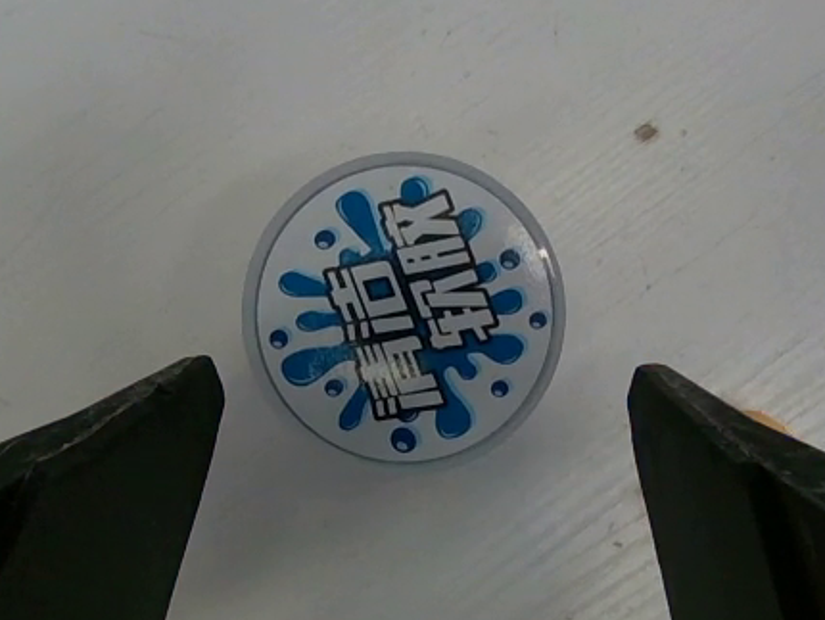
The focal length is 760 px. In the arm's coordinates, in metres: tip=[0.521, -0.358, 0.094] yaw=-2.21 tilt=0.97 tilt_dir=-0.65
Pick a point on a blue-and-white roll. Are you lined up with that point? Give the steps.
Blue-and-white roll: at (405, 308)
Spot straight below the gripper: (421, 379)
Error right in the picture ≈ -0.003 m
Error up in the picture ≈ 0.014 m
Picture right, in the arm's axes = (cos(yaw), sin(yaw)) = (cos(-2.21), sin(-2.21)) = (-0.597, -0.803)
Picture up, in the arm's axes = (-sin(yaw), cos(yaw)) = (0.803, -0.597)
Move = error right * picture right + error up * picture up = -0.003 * (-0.597, -0.803) + 0.014 * (0.803, -0.597) = (0.013, -0.006) m
New position = tip + move = (0.521, -0.358) + (0.013, -0.006) = (0.534, -0.364) m
Distance to move = sqrt(0.013^2 + (-0.006)^2) = 0.014 m
Lined up (within 0.02 m)? 0.014 < 0.02, so yes
